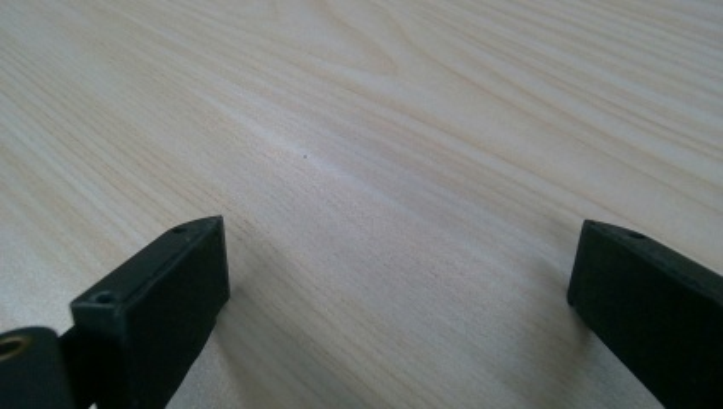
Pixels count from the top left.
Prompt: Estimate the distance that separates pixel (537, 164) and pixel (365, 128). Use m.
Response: approx. 0.056 metres

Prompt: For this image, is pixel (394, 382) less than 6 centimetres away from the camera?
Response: no

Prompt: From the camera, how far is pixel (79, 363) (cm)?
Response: approx. 5.3 centimetres

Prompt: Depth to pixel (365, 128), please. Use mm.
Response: approx. 124 millimetres

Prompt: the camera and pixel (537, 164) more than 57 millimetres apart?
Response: yes

